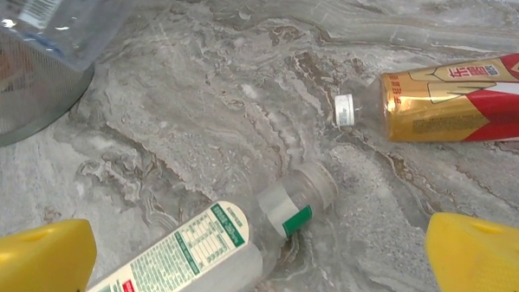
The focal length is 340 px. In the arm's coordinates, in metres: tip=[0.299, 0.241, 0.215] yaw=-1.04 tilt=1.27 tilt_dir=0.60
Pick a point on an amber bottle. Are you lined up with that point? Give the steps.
Amber bottle: pixel (459, 108)
Going straight down, the gripper lands: below the picture
Offset right in the picture ~ 0.139 m
Offset up in the picture ~ 0.155 m
Picture right, in the arm's axes = (cos(yaw), sin(yaw)) = (cos(-1.04), sin(-1.04)) = (0.506, -0.862)
Picture up, in the arm's axes = (-sin(yaw), cos(yaw)) = (0.862, 0.506)
Move = offset right * picture right + offset up * picture up = 0.139 * (0.506, -0.862) + 0.155 * (0.862, 0.506) = (0.204, -0.041) m
Goal = tip + move = (0.299, 0.241) + (0.204, -0.041) = (0.503, 0.200) m
Length of the move = sqrt(0.204**2 + (-0.041)**2) = 0.208 m
Lined up (within 0.02 m)? 0.208 >= 0.02, so no
